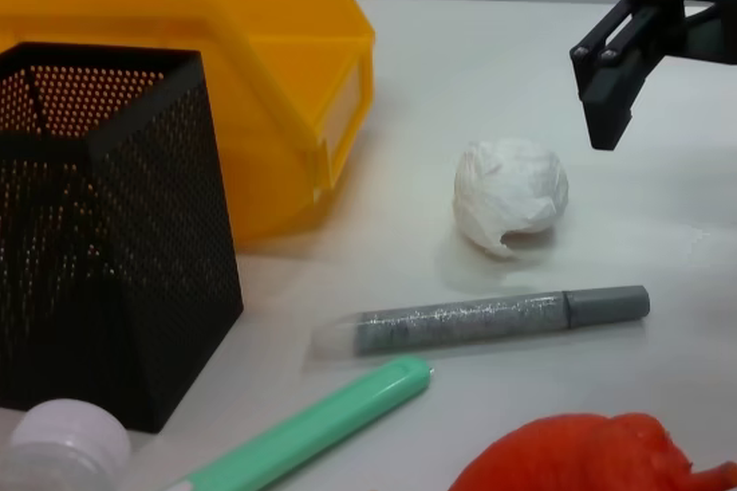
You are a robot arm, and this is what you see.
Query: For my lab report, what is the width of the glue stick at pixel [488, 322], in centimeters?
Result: I'd put it at 1.6 cm.
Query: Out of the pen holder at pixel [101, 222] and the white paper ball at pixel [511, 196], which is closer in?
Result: The pen holder is nearer the lens.
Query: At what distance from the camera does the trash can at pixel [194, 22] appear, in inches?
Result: About 12.4 in.
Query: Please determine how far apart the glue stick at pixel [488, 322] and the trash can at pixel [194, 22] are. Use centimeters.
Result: About 16.0 cm, straight-line.
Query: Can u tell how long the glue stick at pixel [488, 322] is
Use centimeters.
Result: I make the glue stick at pixel [488, 322] about 12.9 cm.
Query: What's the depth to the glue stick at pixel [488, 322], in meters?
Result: 0.308 m, roughly.
